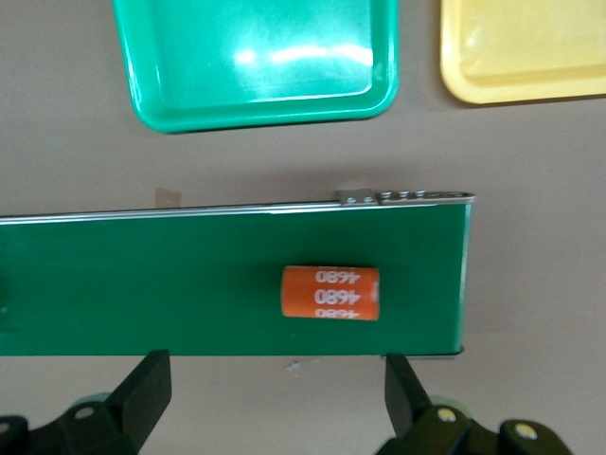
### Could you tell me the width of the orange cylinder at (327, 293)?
I'd estimate 4.3 cm.

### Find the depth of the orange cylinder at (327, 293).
Approximately 30.3 cm.

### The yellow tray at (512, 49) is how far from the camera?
33.1 cm.

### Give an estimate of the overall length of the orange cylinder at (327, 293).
close to 8.0 cm

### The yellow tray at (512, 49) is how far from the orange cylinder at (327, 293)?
Around 27.7 cm, point to point.

